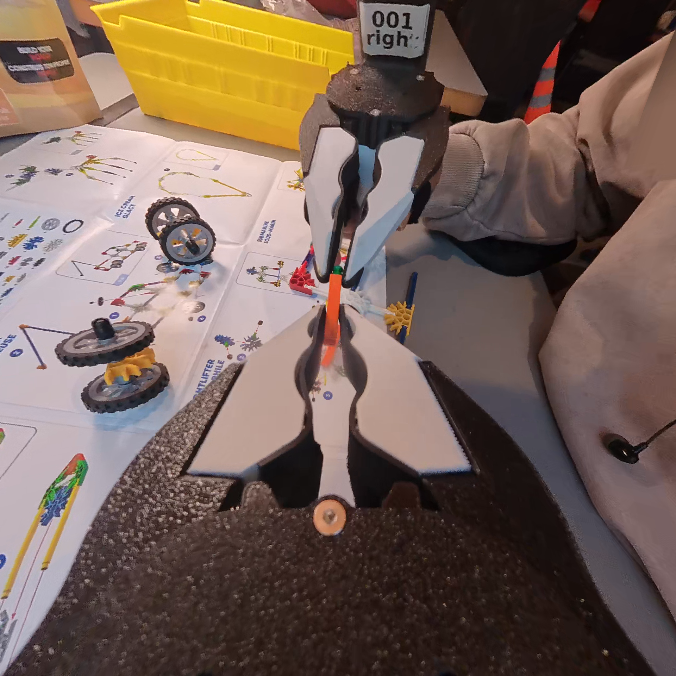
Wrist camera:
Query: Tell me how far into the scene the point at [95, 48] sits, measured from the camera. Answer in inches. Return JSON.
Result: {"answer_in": 22.5}
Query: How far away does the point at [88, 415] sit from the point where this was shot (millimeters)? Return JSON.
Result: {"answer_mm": 176}
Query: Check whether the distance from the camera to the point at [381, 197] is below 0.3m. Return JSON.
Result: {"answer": true}
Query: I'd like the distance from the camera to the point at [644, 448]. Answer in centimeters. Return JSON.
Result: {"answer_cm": 17.1}
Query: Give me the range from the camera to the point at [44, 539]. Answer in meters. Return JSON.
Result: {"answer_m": 0.141}
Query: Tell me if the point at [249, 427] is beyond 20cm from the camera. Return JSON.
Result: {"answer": false}
